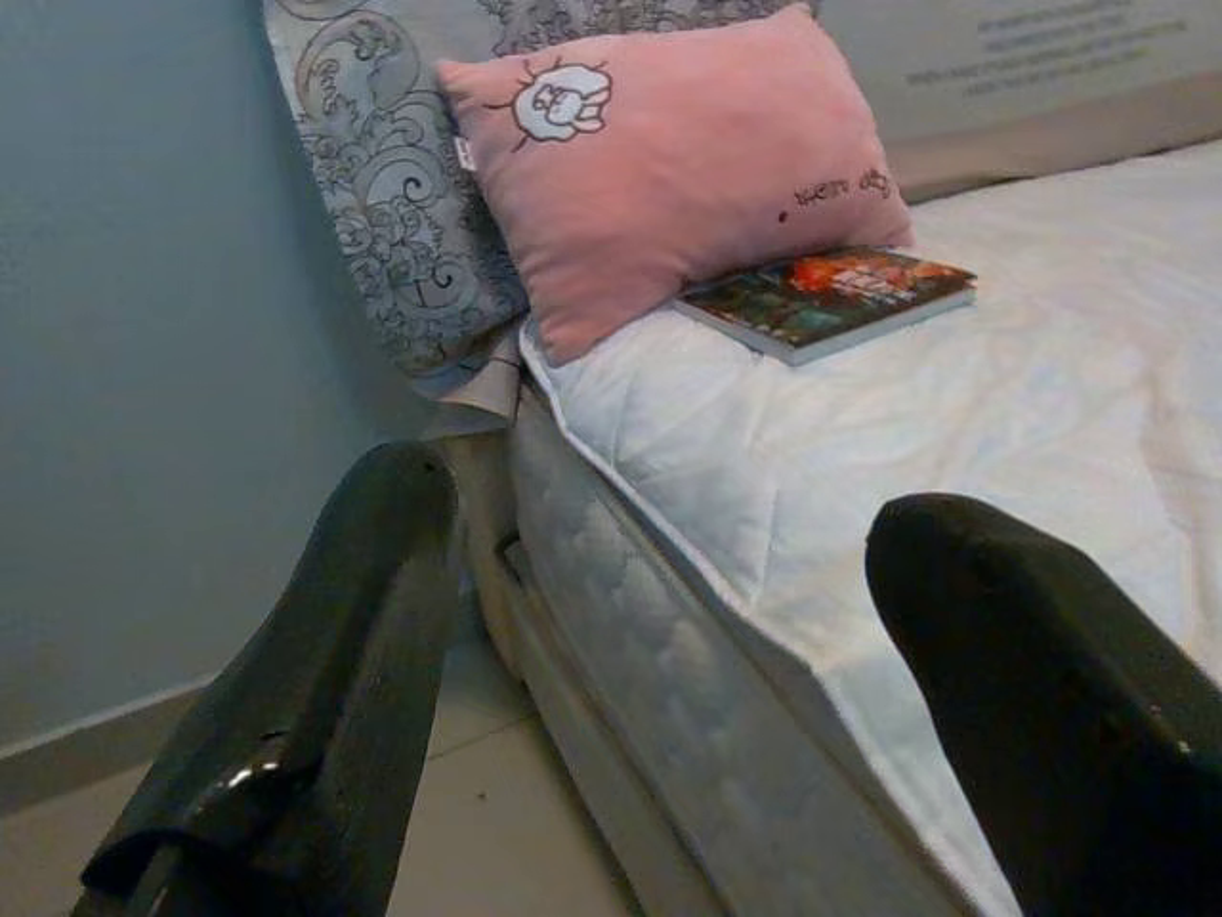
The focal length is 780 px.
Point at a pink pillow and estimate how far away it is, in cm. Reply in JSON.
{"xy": [652, 163], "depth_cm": 61.1}
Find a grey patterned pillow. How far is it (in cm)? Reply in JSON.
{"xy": [434, 276], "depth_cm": 68.0}
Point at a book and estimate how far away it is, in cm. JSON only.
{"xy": [799, 310], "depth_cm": 58.6}
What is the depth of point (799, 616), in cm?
37.4
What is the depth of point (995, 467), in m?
0.416
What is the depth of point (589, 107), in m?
0.615
